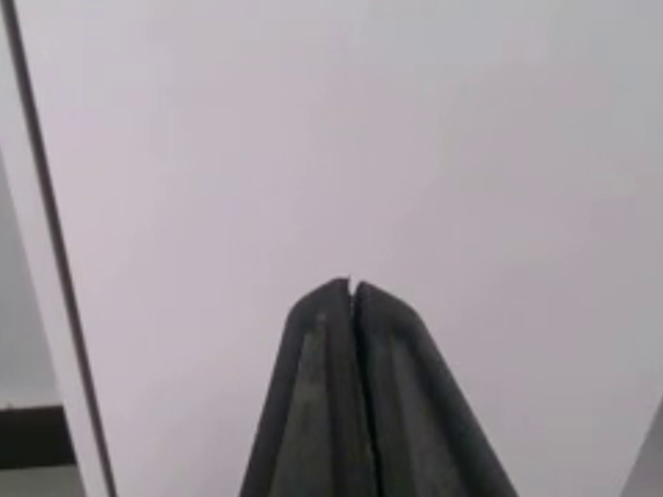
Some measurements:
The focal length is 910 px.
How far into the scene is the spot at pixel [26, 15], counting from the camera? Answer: The camera is 23.2 cm from the spot at pixel [26, 15].
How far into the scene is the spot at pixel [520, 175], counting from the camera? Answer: The camera is 28.6 cm from the spot at pixel [520, 175].
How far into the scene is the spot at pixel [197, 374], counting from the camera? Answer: The camera is 31.7 cm from the spot at pixel [197, 374].
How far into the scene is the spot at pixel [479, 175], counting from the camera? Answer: The camera is 28.4 cm from the spot at pixel [479, 175].
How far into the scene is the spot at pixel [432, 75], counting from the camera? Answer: The camera is 26.1 cm from the spot at pixel [432, 75].
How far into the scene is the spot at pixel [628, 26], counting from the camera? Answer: The camera is 26.1 cm from the spot at pixel [628, 26].
